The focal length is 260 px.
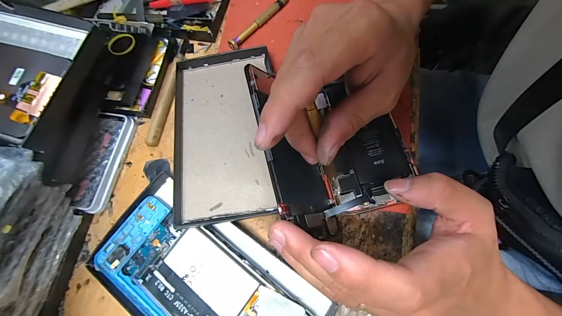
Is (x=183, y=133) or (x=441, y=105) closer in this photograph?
(x=183, y=133)

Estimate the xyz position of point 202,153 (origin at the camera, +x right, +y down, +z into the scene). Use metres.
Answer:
(-0.073, -0.005, 0.241)

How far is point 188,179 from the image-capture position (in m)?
0.23

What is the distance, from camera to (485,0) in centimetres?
47.6

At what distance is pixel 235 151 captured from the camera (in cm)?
23.9

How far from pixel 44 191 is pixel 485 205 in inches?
12.16

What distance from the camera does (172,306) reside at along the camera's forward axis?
20.0 cm

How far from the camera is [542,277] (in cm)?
26.2

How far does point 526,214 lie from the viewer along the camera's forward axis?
9.32 inches

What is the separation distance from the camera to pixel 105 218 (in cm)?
24.5

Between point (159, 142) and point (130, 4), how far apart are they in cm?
19.8

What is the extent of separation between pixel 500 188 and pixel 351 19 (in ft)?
0.79

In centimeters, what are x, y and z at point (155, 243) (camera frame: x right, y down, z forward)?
(-10.5, 7.2, 21.9)

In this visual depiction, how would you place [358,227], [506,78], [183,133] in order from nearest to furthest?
[358,227] → [183,133] → [506,78]

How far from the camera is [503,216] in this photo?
0.25 meters

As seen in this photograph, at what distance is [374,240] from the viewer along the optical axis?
0.713ft

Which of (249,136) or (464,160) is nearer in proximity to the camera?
(249,136)

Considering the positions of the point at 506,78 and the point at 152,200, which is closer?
the point at 152,200

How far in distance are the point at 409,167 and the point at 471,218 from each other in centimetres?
6.8

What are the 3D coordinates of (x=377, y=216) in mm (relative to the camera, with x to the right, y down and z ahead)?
(83, 50, 223)

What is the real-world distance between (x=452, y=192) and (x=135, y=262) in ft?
0.79

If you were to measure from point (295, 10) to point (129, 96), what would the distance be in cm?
20.3

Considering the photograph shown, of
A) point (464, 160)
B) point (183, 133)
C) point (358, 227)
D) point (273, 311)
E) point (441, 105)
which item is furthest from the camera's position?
point (441, 105)
